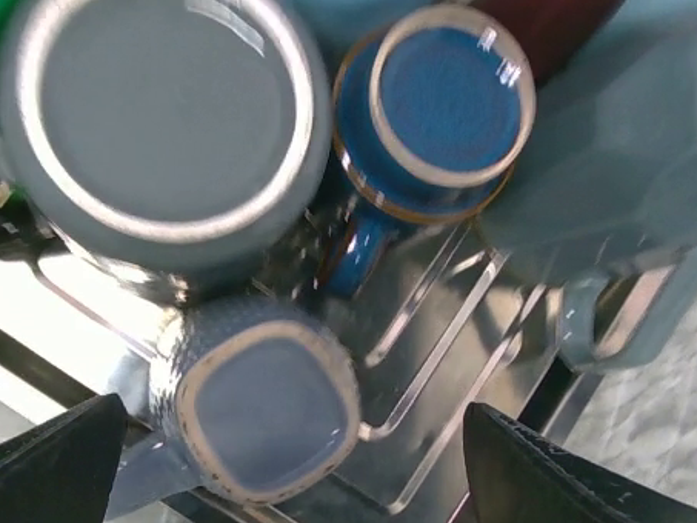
Of the metal tray seen at (x=442, y=334) and the grey-blue mug seen at (x=253, y=419), the object farther from the gripper's fingertips is the metal tray.
The dark blue mug seen at (x=434, y=96), compared to the grey-blue mug seen at (x=253, y=419), appears on the right side in the image.
For the grey-blue mug seen at (x=253, y=419) versus the dark blue mug seen at (x=434, y=96) in the camera frame, the vertical direction is down.
toward the dark blue mug seen at (x=434, y=96), the camera-relative depth direction for the metal tray seen at (x=442, y=334): closer
